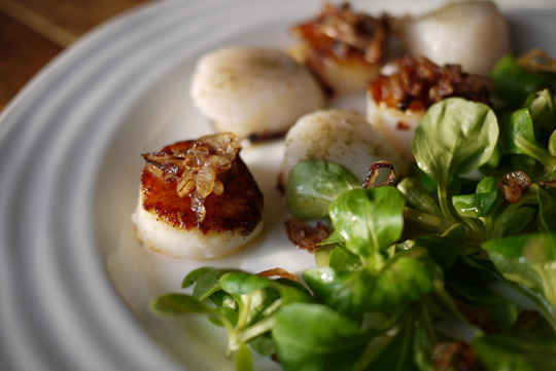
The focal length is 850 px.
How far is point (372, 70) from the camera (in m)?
0.283
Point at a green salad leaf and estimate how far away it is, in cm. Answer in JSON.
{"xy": [454, 142], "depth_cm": 22.4}
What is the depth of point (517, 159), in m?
0.233
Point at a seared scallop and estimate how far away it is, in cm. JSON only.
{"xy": [254, 90], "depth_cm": 26.4}
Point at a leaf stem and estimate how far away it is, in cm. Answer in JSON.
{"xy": [445, 203], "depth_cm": 21.9}
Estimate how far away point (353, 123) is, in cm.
24.7
